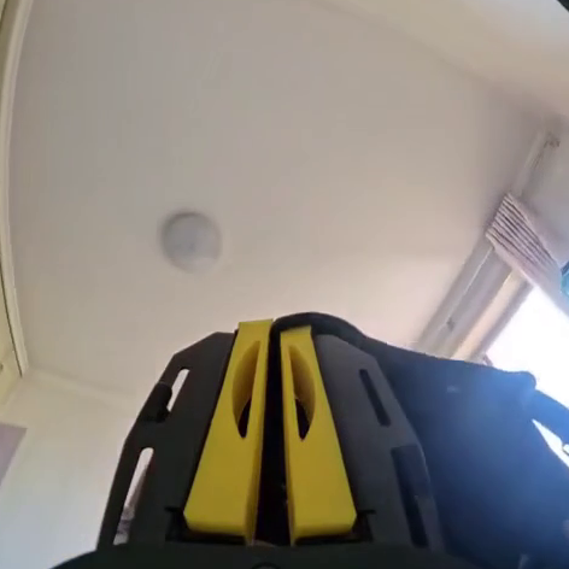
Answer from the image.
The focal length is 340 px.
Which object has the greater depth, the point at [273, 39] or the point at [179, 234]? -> The point at [179, 234].
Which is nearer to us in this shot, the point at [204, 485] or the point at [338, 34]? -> The point at [204, 485].
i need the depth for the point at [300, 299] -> 2.45m.
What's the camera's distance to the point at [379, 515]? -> 0.06m.
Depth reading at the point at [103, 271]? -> 2.29m.
